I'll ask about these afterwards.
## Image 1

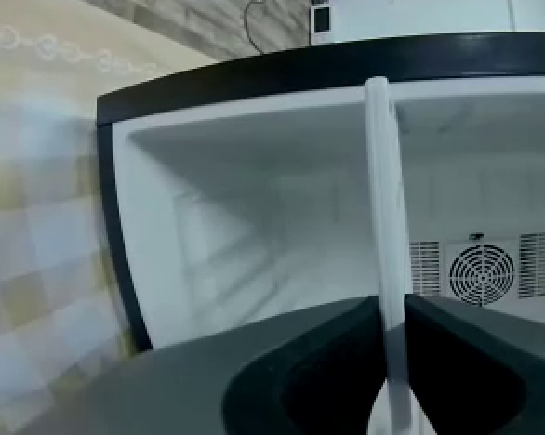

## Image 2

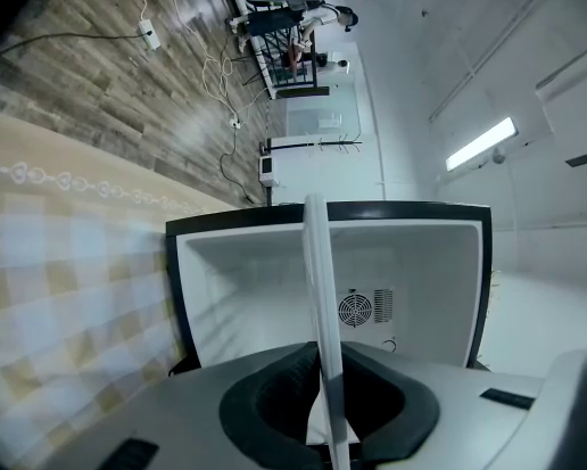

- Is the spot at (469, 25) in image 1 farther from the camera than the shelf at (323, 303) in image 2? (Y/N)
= Y.
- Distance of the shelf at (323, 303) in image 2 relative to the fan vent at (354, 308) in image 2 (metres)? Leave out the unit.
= 0.31
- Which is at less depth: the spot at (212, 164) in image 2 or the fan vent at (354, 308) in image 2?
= fan vent at (354, 308) in image 2
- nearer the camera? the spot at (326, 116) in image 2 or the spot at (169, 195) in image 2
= spot at (169, 195) in image 2
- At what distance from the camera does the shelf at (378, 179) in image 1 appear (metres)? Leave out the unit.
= 0.09
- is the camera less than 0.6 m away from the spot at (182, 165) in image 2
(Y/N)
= N.
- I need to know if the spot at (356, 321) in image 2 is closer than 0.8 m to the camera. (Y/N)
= Y.
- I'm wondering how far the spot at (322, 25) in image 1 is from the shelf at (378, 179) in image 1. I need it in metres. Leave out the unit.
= 3.04
